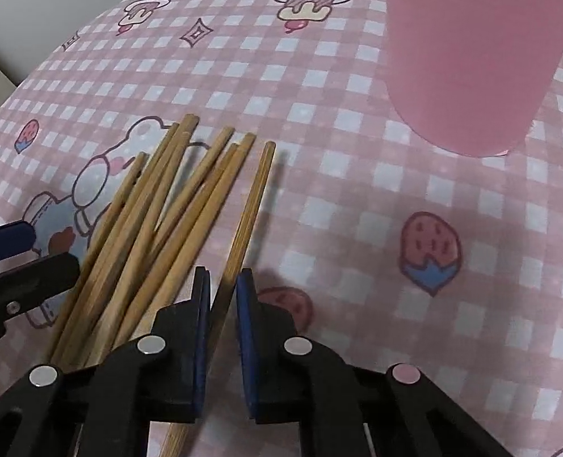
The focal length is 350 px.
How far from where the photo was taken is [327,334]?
0.409 ft

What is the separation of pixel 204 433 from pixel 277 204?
3.87 inches

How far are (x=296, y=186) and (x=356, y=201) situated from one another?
2.7 cm

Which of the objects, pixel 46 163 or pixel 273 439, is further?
pixel 46 163

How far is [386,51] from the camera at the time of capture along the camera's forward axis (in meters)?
0.169

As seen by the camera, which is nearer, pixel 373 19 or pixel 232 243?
pixel 232 243

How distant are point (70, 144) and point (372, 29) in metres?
0.201

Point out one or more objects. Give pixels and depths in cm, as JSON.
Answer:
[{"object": "pink checked tablecloth", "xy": [393, 333], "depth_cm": 12.0}, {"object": "single chopstick", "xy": [250, 207], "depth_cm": 14.3}, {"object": "pink cup", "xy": [472, 38], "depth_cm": 8.6}]

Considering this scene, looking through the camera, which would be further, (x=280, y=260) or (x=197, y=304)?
(x=280, y=260)

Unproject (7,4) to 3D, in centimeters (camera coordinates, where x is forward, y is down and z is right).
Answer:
(82.9, -85.5, -102.4)

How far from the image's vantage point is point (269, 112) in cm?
16.8

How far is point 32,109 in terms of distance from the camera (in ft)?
0.728

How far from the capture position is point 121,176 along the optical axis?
0.565 feet

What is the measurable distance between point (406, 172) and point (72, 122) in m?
0.209

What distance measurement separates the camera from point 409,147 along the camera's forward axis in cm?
14.6

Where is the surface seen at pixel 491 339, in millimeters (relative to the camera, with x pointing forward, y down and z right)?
(110, 43, 80)

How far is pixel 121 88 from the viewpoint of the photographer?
0.202 meters

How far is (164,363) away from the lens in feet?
0.248
